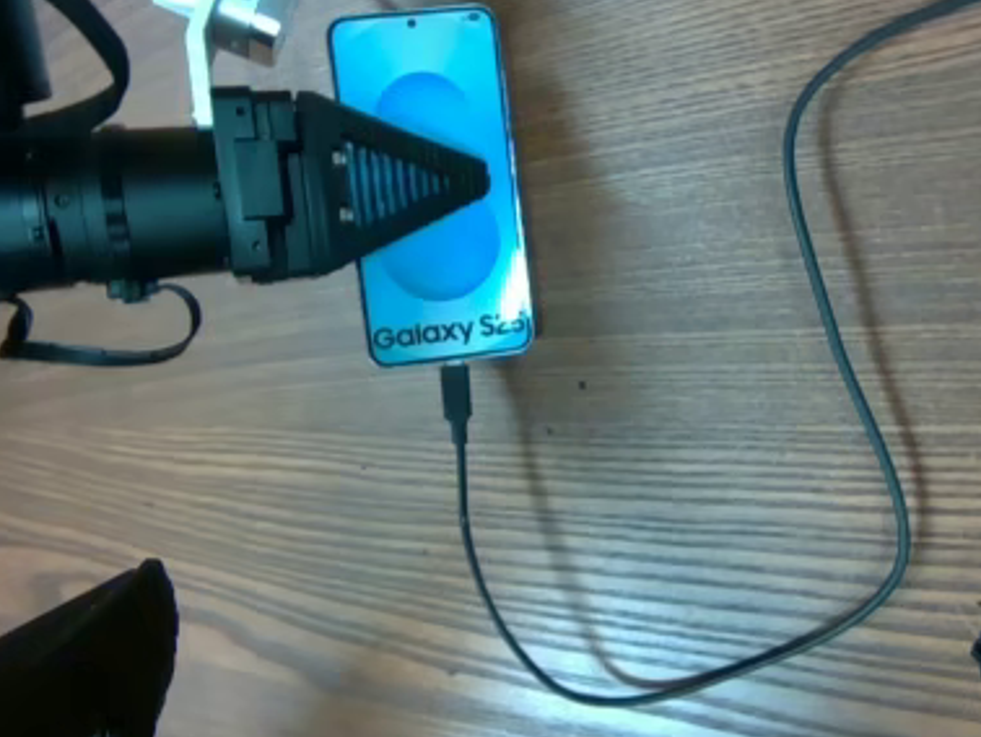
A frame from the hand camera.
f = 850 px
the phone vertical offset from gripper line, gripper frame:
Up by 0.8 in
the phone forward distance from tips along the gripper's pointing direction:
11.0 in
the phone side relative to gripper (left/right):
Left
